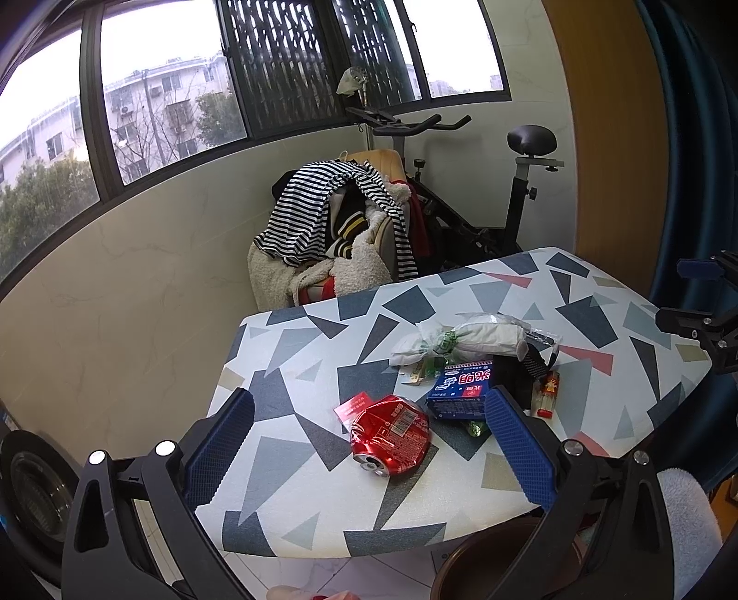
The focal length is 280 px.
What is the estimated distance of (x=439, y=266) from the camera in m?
1.32

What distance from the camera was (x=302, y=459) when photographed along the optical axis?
36.1cm

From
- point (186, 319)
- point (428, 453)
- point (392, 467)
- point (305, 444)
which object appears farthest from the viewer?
point (186, 319)

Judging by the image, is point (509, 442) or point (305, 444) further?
point (305, 444)

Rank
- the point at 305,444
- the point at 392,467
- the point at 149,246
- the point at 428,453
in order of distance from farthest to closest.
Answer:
the point at 149,246
the point at 305,444
the point at 428,453
the point at 392,467

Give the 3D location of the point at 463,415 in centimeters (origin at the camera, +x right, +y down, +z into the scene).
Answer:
(12.5, 14.0, 33.2)

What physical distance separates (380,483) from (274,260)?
0.89 m

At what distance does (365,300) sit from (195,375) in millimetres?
860

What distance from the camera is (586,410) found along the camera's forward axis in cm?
29.5

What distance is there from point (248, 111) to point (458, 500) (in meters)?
1.62

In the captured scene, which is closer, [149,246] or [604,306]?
[604,306]

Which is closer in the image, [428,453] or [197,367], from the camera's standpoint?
[428,453]

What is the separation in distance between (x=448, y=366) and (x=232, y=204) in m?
1.05

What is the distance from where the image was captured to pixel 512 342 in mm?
332

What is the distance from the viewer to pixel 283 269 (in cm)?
100.8

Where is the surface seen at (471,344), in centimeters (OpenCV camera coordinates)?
(14.0, 5.0, 36.1)

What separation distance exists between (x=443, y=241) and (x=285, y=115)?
43.47 inches

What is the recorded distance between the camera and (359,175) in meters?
0.92

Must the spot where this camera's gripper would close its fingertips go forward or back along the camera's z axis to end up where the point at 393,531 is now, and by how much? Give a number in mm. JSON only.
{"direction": "forward", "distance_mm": 120}

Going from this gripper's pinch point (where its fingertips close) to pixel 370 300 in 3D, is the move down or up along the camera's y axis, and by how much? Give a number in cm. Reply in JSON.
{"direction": "up", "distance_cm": 4.9}

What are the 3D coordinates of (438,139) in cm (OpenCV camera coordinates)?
(38.1, -88.3, 128.2)

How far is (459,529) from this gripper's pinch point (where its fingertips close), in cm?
26.4

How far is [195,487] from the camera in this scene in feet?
0.20

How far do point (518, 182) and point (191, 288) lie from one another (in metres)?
1.36

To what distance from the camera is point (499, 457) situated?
0.29 m

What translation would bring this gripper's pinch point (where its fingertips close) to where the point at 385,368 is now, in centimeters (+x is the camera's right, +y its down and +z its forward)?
(3.3, 7.3, 35.7)

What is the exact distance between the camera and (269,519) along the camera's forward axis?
28.0 centimetres
